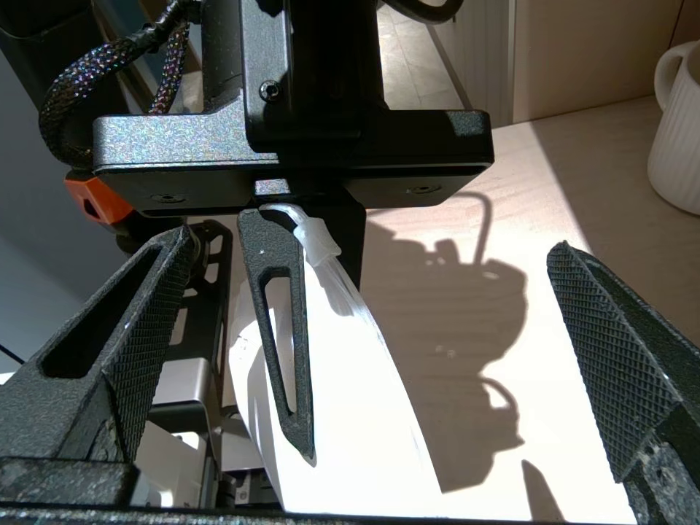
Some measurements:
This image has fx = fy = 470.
Q1. From where this photo was taken, how far away is the spot at (x=214, y=276), in centimetres? Round it. Use a full sentence.
A1. The z-distance from the camera to the spot at (x=214, y=276) is 64 centimetres.

Q2. Between the spot at (x=692, y=277) and the spot at (x=36, y=335), how far is it, in centimetres? Round it. Use a full sentence.
A2. The distance of the spot at (x=36, y=335) from the spot at (x=692, y=277) is about 122 centimetres.

Q3. The spot at (x=692, y=277) or the spot at (x=71, y=419): which one is nearer the camera? Use a full sentence.
A3. Of the spot at (x=692, y=277) and the spot at (x=71, y=419), the one in front from the camera's view is the spot at (x=71, y=419).

Q4. What's the range from the camera to the spot at (x=346, y=207), in centimetres? Round it. Use a full sentence.
A4. The camera is separated from the spot at (x=346, y=207) by 15 centimetres.

Q5. Given 60 centimetres, is the spot at (x=36, y=335) nearer the camera than that? Answer yes or no.
A5. No

Q6. I want to know how far the spot at (x=350, y=119) is from the camera. I need it in centimetres. Round it. Use a full sentence.
A6. Along the camera's viewing axis, the spot at (x=350, y=119) is 14 centimetres out.

Q7. What distance is the spot at (x=485, y=355) from the camera at, in centimetres? Round it. Use a full sentence.
A7. The camera's distance to the spot at (x=485, y=355) comes out to 32 centimetres.

